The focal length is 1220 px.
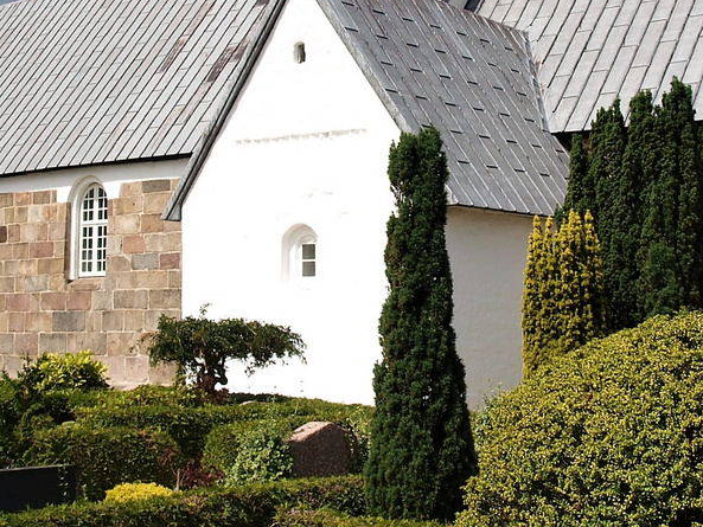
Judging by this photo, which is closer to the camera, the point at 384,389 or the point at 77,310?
the point at 384,389

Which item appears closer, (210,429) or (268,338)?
(210,429)

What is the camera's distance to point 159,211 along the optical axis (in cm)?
1603

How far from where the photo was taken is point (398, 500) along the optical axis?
22.3 feet

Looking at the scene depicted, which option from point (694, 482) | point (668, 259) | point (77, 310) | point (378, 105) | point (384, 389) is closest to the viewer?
point (694, 482)

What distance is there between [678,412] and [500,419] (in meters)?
0.73

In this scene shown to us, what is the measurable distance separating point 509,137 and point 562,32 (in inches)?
104

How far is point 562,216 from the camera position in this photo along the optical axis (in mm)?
8846

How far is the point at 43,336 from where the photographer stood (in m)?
17.7

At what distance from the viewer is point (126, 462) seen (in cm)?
885

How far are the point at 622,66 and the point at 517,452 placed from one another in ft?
33.7

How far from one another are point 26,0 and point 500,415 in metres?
18.9

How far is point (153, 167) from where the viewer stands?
1614 cm

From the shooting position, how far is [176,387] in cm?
1222

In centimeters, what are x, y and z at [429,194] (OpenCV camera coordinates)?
(45, -40, 705)

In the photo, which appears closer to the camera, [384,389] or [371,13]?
[384,389]

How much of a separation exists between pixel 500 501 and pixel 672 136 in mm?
4629

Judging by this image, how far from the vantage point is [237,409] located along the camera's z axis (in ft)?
34.3

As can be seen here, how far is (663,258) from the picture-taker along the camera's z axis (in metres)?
8.24

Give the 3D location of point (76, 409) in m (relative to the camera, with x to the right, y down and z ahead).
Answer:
(-2.47, 1.29, 11.36)

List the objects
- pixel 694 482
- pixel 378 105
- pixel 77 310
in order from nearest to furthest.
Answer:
1. pixel 694 482
2. pixel 378 105
3. pixel 77 310

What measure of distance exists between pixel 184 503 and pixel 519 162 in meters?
6.94

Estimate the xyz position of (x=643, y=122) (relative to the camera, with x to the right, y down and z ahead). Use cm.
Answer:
(209, -101, 860)
